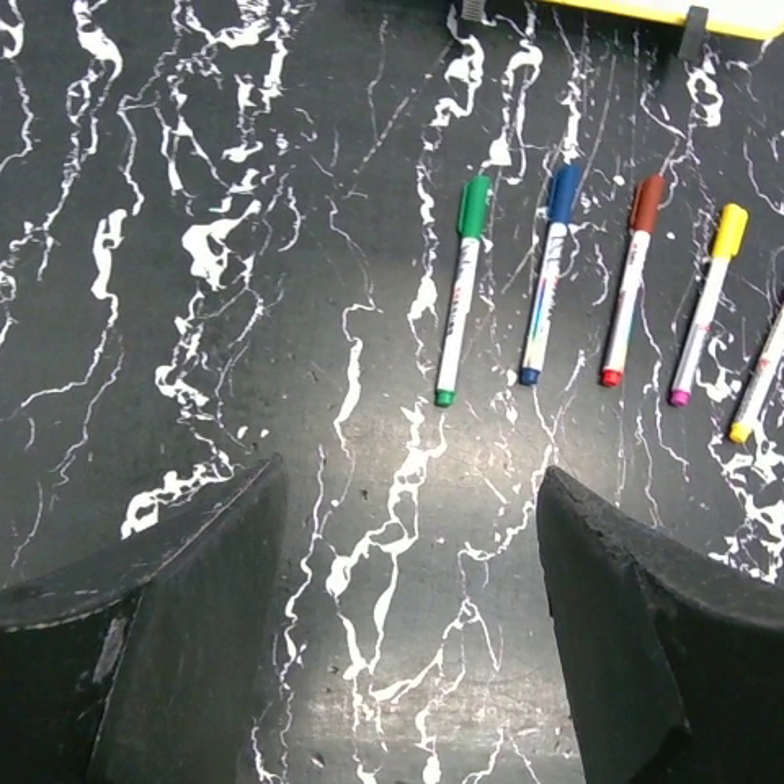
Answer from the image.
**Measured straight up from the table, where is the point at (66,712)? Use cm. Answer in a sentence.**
The point at (66,712) is 27.8 centimetres above the table.

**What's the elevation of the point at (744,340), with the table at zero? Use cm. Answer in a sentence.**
The point at (744,340) is 0.0 centimetres above the table.

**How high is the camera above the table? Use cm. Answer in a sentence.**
The camera is 35.1 centimetres above the table.

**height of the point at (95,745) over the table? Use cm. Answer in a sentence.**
Relative to the table, the height of the point at (95,745) is 27.2 centimetres.

